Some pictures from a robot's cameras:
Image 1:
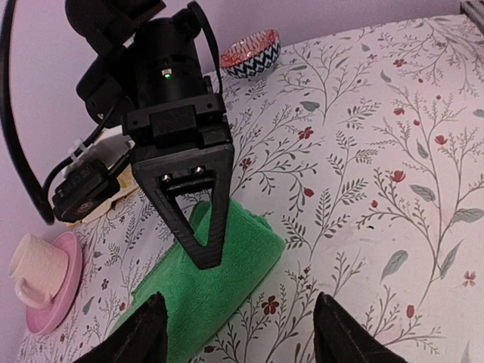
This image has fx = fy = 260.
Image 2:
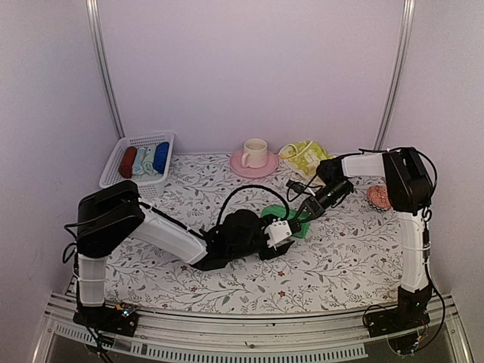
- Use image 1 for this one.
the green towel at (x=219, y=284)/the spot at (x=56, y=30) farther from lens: the spot at (x=56, y=30)
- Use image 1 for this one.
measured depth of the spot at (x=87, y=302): 29 centimetres
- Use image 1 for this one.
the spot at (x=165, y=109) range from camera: 14 centimetres
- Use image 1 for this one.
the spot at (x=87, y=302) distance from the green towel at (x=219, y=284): 26 centimetres
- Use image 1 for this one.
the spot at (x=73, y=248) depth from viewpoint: 38 centimetres
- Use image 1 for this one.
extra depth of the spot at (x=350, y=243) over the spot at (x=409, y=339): 6 centimetres
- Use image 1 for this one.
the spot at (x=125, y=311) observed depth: 24 centimetres
